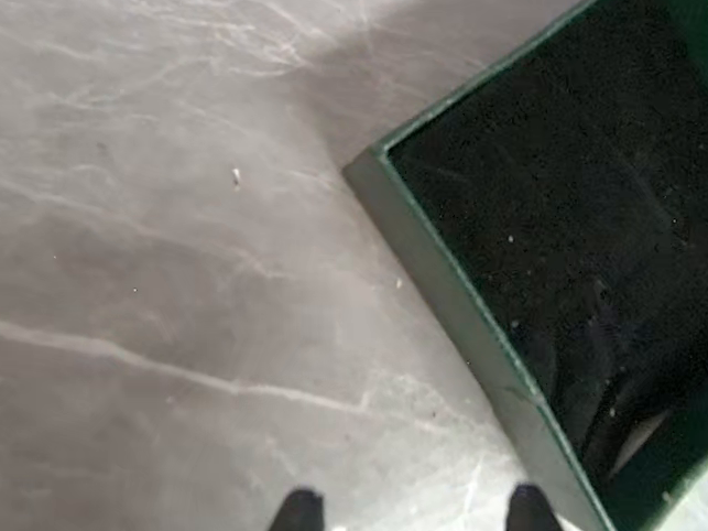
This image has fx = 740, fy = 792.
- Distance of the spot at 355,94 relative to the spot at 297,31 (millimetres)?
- 18 mm
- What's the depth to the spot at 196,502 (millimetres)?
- 157 mm
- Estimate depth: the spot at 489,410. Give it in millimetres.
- 168 mm
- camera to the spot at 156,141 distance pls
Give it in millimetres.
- 155 mm
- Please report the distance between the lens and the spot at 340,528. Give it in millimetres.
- 163 mm
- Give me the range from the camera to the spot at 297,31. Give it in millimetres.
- 160 mm
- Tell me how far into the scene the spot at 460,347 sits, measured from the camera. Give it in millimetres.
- 163 mm
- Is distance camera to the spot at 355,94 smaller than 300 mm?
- yes
